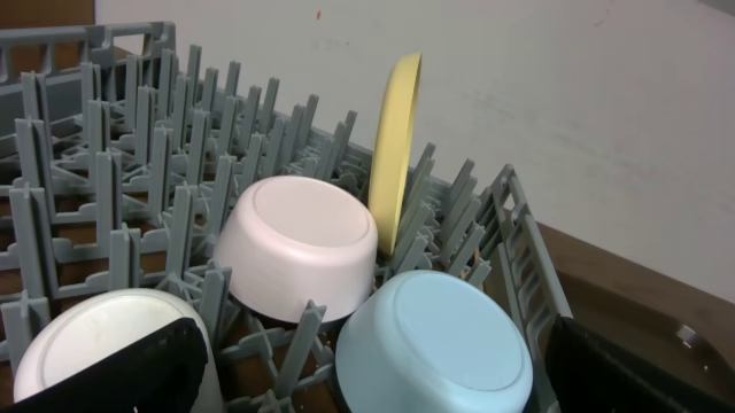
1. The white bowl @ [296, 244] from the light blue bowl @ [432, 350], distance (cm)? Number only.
9.7
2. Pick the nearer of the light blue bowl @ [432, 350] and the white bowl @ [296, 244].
light blue bowl
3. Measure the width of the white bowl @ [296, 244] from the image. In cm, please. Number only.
10.3
